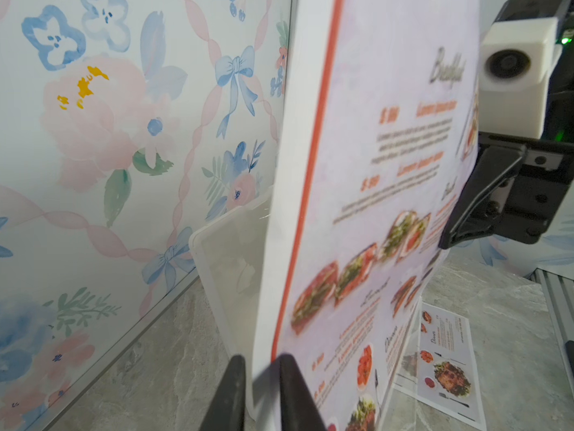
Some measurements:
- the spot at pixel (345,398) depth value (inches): 6
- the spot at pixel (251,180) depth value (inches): 31
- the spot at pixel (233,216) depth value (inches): 14
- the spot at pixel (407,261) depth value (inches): 6
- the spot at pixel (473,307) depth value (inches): 26
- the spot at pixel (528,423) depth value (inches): 19
